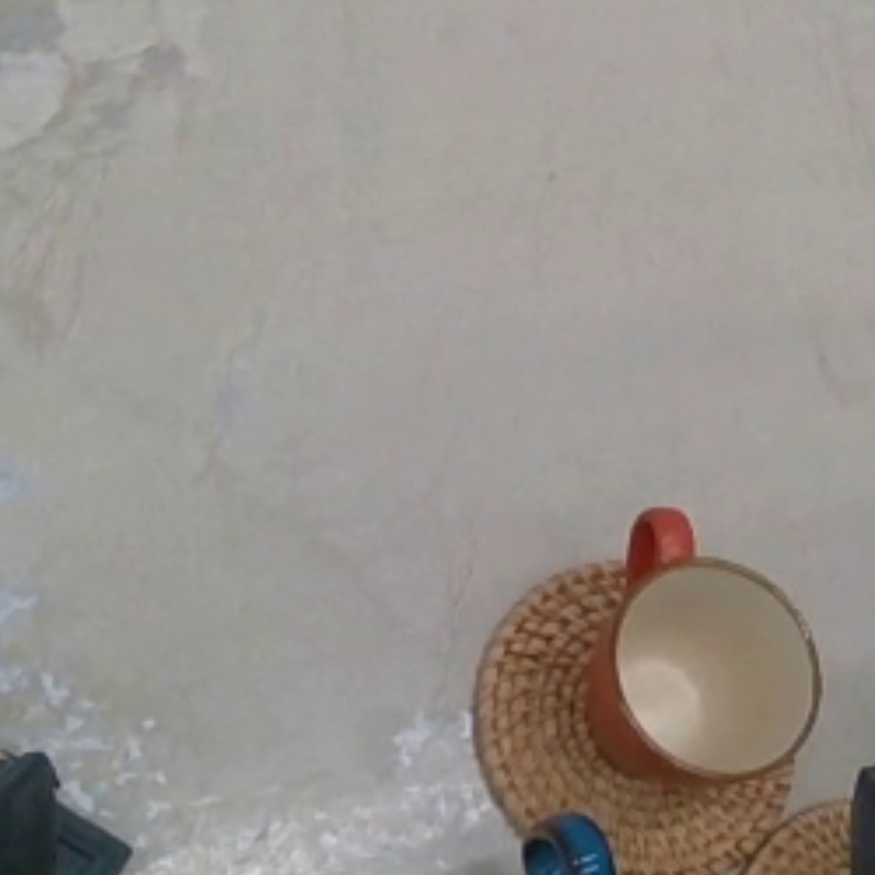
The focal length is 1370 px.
To grasp the orange-tan ceramic cup, the gripper must open about 6.3 cm.
Measured in 3D, the distance from the orange-tan ceramic cup @ (701, 670) to the woven round coaster @ (803, 869) is 9.1 cm.
